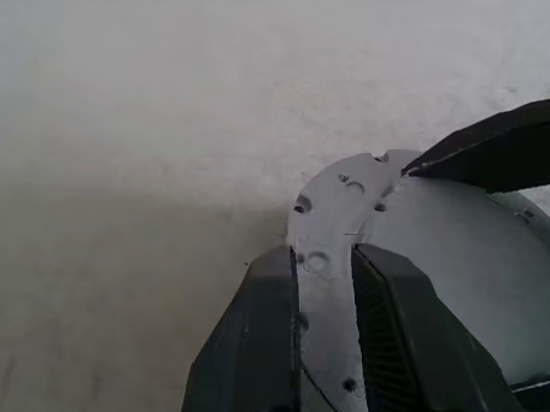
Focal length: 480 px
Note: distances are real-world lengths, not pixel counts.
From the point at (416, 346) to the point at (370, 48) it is 224 mm.
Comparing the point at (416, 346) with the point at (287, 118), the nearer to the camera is the point at (416, 346).
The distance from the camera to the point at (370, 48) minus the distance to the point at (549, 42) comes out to -43 mm.
